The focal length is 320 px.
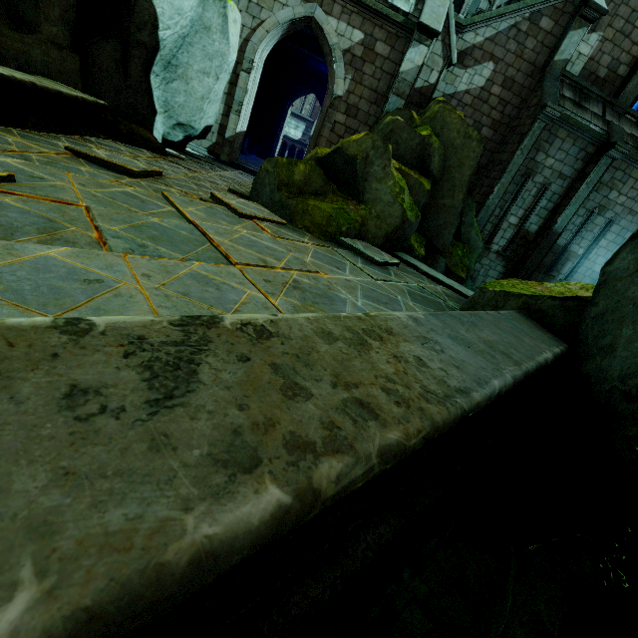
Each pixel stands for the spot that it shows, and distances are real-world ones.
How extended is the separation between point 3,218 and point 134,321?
2632 millimetres

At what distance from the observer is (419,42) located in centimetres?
1034

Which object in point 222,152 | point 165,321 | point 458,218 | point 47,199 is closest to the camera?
point 165,321

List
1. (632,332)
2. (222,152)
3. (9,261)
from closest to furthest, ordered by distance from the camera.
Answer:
(9,261), (632,332), (222,152)

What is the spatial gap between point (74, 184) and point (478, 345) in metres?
4.56

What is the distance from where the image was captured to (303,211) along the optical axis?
21.0ft

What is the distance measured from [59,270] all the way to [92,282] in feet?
0.69

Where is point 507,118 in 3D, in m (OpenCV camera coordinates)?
(7.55, -8.02, 12.74)

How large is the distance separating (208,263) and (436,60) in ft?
42.8

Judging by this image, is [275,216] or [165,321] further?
[275,216]

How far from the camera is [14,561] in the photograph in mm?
415

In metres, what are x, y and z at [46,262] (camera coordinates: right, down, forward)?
(-1.78, -0.37, 2.09)

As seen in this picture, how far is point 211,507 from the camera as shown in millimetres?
566

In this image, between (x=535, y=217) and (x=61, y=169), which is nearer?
(x=61, y=169)

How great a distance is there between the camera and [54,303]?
5.86 ft

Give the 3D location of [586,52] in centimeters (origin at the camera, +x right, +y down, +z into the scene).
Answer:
(994, -991, 1185)

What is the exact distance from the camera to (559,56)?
1155cm

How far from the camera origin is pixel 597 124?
1183cm

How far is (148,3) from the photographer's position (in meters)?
7.02

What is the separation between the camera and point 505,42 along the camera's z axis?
1170 centimetres

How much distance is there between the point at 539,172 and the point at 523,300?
1206cm

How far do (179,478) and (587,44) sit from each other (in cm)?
1833

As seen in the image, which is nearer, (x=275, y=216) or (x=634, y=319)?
(x=634, y=319)
